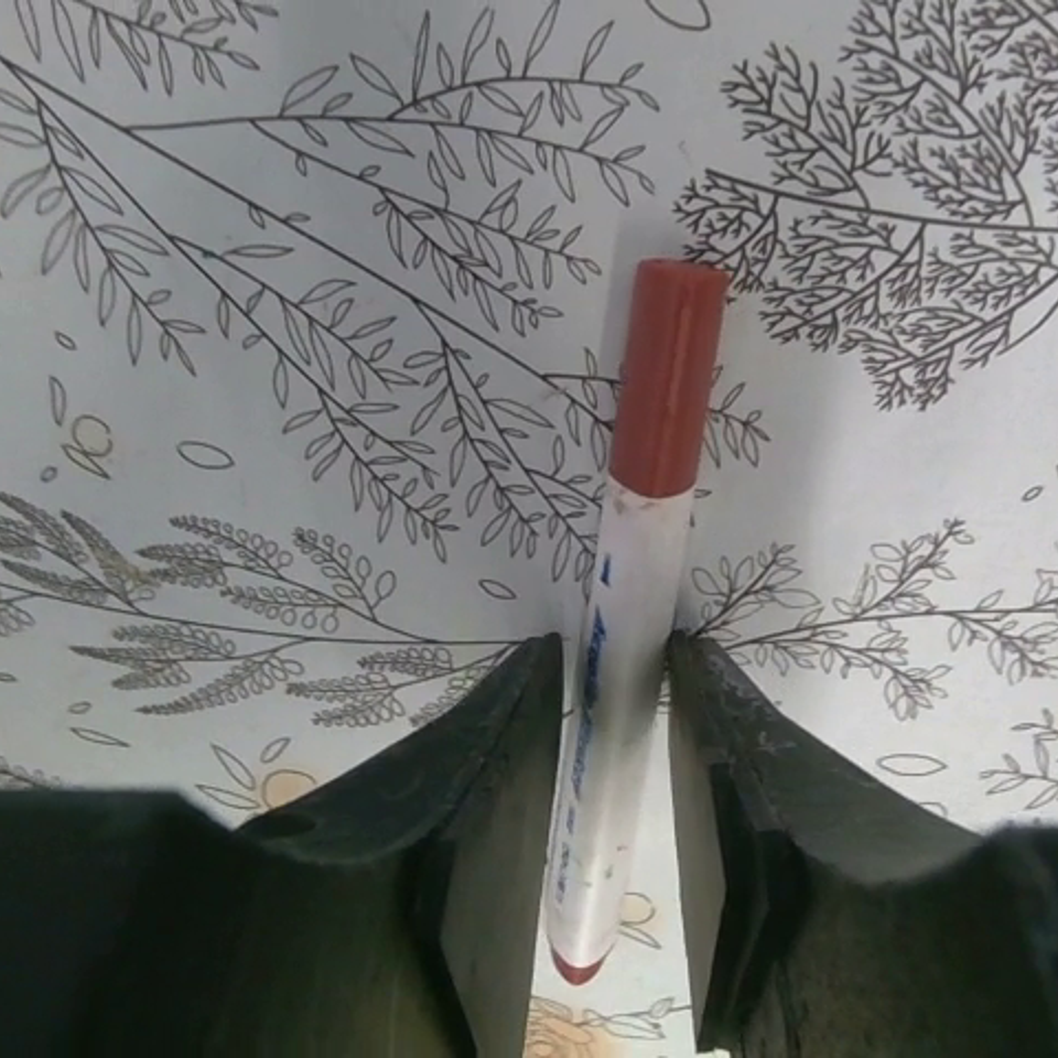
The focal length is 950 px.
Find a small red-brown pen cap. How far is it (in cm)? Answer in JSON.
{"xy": [675, 309], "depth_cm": 12.1}
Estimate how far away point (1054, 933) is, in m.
0.03
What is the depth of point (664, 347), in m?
0.12
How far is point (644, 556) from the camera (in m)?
0.14
